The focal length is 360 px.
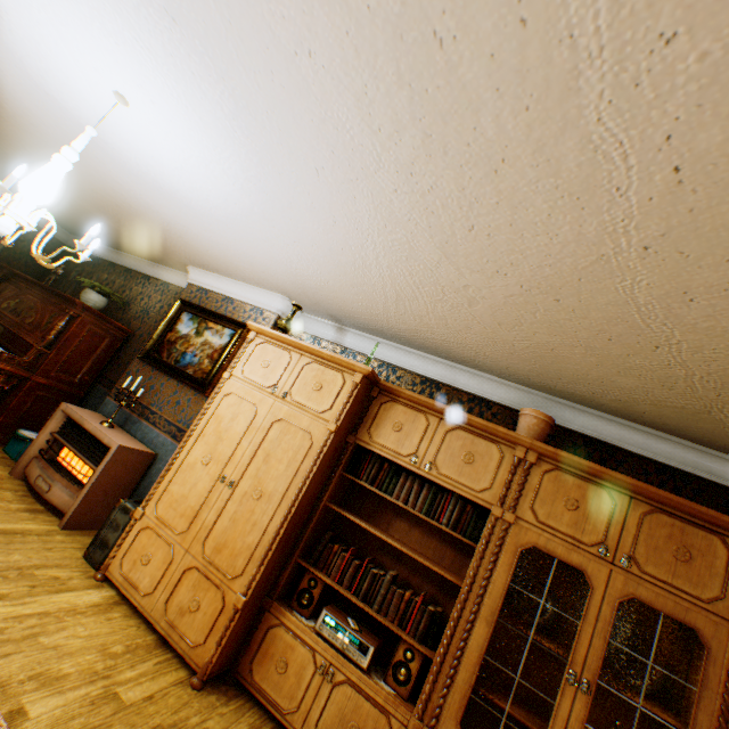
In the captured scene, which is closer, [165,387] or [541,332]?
[541,332]

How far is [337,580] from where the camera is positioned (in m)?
2.89

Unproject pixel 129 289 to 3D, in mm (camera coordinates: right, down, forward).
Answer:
(-4028, -1278, 6242)

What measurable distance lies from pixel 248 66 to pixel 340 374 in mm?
2148

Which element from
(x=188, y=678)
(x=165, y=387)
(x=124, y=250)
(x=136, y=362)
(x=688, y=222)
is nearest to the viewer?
(x=688, y=222)

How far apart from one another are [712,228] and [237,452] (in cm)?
332

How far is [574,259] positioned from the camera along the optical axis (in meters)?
1.84

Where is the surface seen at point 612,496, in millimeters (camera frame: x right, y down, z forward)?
(1699, 902, 2500)

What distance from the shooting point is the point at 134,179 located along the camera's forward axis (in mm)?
3512

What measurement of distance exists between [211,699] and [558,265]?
11.6ft

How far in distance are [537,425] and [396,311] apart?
154 cm

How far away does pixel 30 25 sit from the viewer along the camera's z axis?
2225mm

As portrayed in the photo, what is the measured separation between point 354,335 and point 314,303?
600mm

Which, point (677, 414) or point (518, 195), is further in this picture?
point (677, 414)

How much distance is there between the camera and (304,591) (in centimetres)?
293

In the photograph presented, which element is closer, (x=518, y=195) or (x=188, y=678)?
(x=518, y=195)

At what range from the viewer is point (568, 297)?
2.11m

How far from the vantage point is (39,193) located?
2197 millimetres

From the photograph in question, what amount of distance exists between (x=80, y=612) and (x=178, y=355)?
9.38 ft

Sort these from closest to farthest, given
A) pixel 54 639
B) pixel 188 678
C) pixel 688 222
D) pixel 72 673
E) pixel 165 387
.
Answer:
pixel 688 222, pixel 72 673, pixel 54 639, pixel 188 678, pixel 165 387

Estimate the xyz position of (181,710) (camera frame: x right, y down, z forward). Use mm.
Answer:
(-1149, 2173, 2291)

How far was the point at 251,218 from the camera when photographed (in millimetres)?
3092

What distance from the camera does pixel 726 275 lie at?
153 cm
